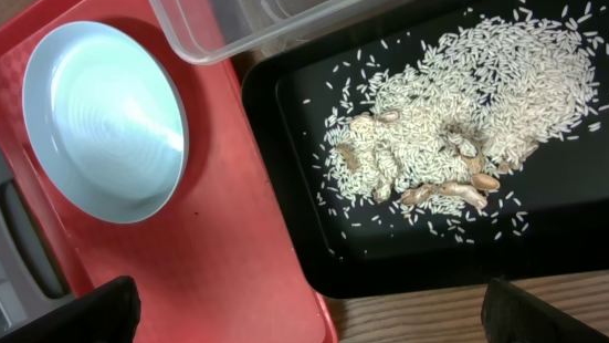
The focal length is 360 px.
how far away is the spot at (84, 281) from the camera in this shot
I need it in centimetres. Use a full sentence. The spot at (84, 281) lies at roughly 42.3 cm from the camera.
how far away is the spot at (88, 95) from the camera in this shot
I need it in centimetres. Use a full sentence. The spot at (88, 95) lies at roughly 34.3 cm from the camera.
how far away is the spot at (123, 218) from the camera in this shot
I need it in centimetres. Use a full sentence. The spot at (123, 218) lies at roughly 36.0 cm from the camera.
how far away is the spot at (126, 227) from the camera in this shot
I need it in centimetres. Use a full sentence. The spot at (126, 227) lies at roughly 38.2 cm from the camera.
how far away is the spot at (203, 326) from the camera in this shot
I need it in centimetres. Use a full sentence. The spot at (203, 326) lies at roughly 38.7 cm from the camera.
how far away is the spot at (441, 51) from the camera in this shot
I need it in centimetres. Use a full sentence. The spot at (441, 51) lies at roughly 23.9 cm from the camera.
